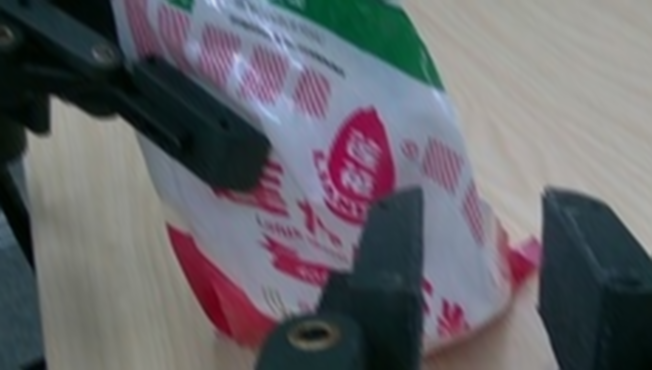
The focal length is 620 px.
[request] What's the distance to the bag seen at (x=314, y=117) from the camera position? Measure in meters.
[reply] Around 0.161 meters.
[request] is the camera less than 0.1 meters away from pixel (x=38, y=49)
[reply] No.
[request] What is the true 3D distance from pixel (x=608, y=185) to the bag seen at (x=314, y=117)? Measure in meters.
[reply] Around 0.208 meters.
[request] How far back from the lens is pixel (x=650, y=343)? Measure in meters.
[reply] Around 0.070 meters.
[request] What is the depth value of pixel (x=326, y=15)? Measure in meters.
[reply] Around 0.151 meters.
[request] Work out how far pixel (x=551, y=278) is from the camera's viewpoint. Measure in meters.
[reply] Around 0.097 meters.
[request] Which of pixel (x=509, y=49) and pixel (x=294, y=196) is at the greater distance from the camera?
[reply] Pixel (x=509, y=49).
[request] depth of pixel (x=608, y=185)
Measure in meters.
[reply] Around 0.304 meters.
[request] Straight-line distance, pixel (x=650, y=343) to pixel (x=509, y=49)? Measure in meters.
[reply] Around 0.369 meters.
